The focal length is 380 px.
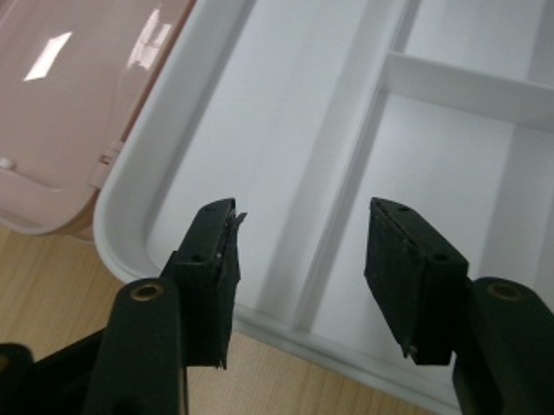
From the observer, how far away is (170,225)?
0.152m

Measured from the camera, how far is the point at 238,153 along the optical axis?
0.158m

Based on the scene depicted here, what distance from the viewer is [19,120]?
0.643 ft

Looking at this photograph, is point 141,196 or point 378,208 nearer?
point 378,208

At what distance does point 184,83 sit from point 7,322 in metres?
0.229

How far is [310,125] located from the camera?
15.9cm

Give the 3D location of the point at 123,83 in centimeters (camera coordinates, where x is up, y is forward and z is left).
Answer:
(6.2, 18.6, 7.7)

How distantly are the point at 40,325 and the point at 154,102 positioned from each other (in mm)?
206

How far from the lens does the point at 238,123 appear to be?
0.161 m

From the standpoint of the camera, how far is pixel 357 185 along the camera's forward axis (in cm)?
15.4

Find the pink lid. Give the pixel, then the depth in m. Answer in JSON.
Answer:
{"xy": [9, 113], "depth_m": 0.199}

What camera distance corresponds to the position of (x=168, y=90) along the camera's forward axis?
0.144 m

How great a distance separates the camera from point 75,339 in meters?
0.251

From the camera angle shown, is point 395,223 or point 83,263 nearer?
point 395,223

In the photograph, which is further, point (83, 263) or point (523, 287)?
point (83, 263)

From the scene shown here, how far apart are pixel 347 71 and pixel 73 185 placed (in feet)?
0.433

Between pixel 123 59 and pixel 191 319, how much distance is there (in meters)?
0.170

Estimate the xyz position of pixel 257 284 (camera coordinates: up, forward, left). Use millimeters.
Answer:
(-30, 145, 8)
